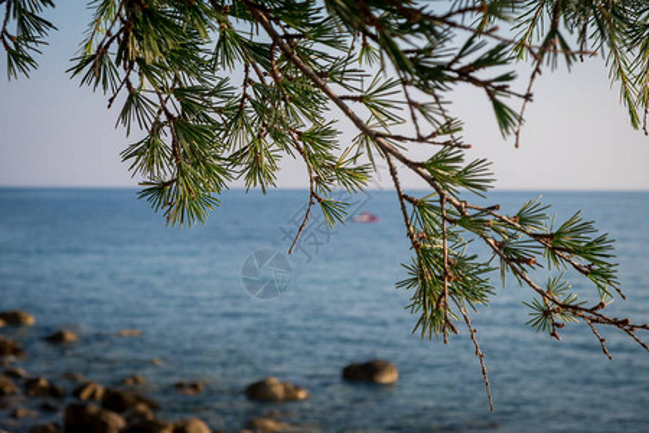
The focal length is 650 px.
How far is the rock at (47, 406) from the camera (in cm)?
1039.1
